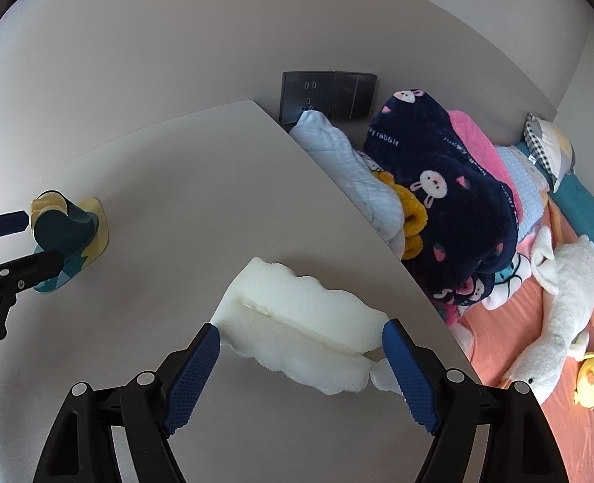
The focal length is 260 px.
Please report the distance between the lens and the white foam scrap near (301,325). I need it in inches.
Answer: Around 4.6 inches.
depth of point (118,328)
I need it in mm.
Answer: That's 124 millimeters.
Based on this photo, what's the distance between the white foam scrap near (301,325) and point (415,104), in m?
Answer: approx 0.366 meters
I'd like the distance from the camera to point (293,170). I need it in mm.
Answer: I'd say 218 millimeters.
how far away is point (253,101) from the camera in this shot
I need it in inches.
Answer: Looks like 12.1 inches.
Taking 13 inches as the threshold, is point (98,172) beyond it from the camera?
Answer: Nope.
